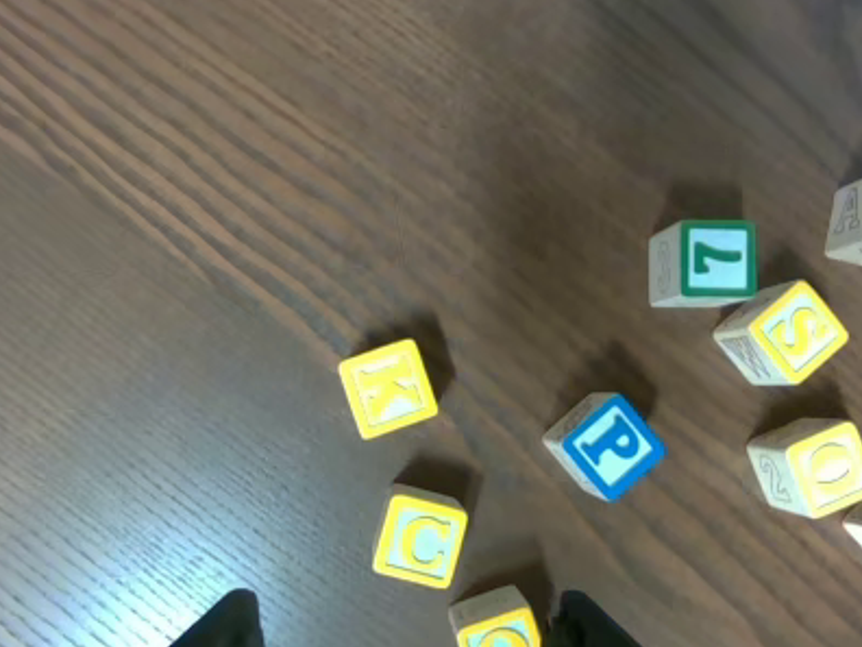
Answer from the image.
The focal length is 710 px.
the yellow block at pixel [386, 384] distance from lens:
26.1 centimeters
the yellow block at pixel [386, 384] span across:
3.0 centimeters
